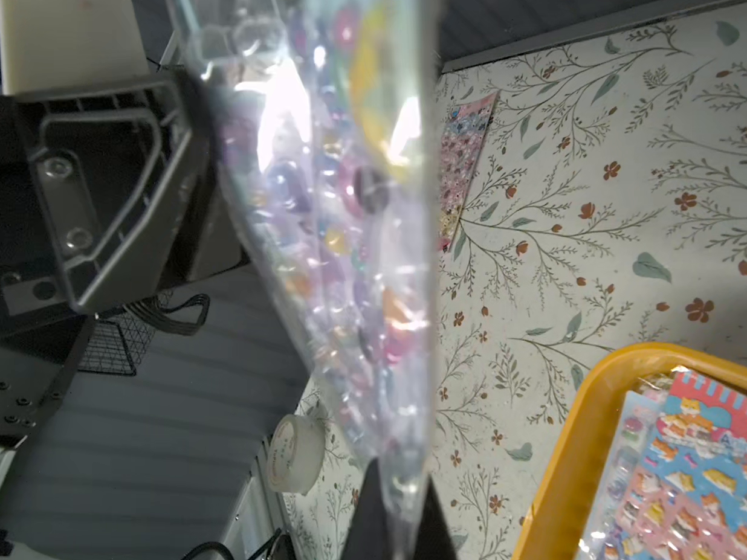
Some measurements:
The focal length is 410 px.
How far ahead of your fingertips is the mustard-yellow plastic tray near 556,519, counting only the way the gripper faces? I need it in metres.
approx. 0.098 m
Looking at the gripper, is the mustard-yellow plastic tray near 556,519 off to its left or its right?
right
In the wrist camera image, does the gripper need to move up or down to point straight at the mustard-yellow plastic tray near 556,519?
down
